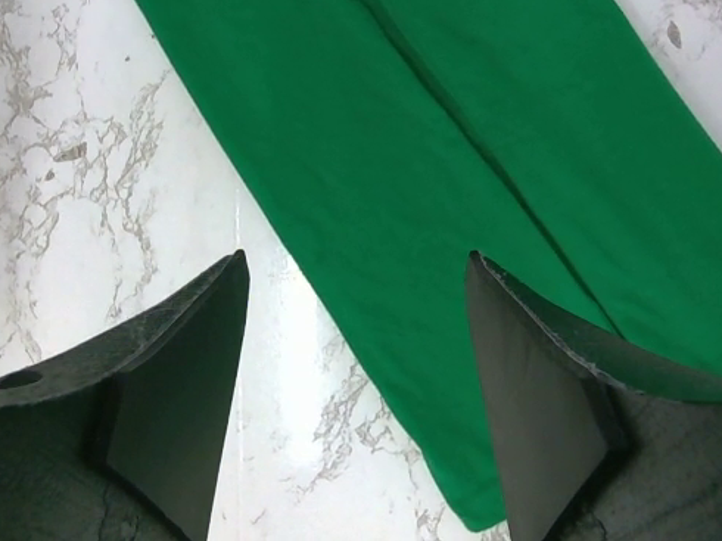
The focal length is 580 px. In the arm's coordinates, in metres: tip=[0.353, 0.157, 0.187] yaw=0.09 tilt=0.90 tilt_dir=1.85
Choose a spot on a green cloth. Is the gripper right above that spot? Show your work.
Green cloth: pixel (425, 86)
Spot straight below the gripper: (426, 232)
Offset right in the image: about -0.001 m
Offset up in the image: about 0.079 m
Image right, in the arm's axes = (cos(yaw), sin(yaw)) = (cos(0.09), sin(0.09)) = (0.996, 0.090)
Image up, in the arm's axes = (-sin(yaw), cos(yaw)) = (-0.090, 0.996)
Move = offset right * image right + offset up * image up = -0.001 * (0.996, 0.090) + 0.079 * (-0.090, 0.996) = (-0.008, 0.079) m
New position = tip + move = (0.353, 0.157) + (-0.008, 0.079) = (0.345, 0.236) m
Length of the move = sqrt((-0.008)^2 + 0.079^2) = 0.079 m
Lined up (within 0.02 m)? 0.079 >= 0.02, so no
